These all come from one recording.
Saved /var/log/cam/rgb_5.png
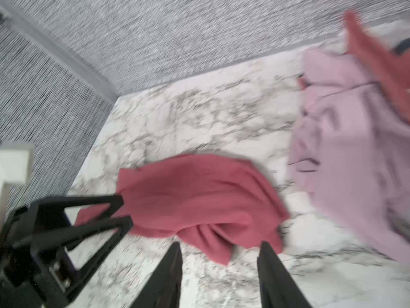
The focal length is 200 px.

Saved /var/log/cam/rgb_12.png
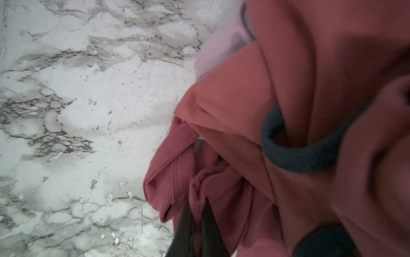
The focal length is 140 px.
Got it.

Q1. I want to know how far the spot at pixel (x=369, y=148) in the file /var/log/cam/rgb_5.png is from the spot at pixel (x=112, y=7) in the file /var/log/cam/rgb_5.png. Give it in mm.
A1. Approximately 636 mm.

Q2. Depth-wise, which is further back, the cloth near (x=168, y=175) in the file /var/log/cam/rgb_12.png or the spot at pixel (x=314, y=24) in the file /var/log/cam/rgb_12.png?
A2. That would be the cloth near (x=168, y=175) in the file /var/log/cam/rgb_12.png.

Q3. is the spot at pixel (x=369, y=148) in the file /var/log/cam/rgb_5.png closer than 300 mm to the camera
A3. Yes.

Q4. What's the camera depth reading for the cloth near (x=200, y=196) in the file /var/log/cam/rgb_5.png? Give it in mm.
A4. Maybe 356 mm.

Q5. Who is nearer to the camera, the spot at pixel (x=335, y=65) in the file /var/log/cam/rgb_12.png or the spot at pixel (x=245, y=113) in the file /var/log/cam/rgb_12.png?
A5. Pretty sure it's the spot at pixel (x=335, y=65) in the file /var/log/cam/rgb_12.png.

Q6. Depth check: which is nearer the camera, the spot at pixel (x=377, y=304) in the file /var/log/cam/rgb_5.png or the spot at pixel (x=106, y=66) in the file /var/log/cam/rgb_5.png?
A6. The spot at pixel (x=377, y=304) in the file /var/log/cam/rgb_5.png sits closer.

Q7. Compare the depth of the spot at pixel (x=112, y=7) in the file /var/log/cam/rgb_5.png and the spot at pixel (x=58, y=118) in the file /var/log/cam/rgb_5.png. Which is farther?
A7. The spot at pixel (x=58, y=118) in the file /var/log/cam/rgb_5.png.

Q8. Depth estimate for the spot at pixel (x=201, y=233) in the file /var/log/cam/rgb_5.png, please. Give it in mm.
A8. 324 mm.

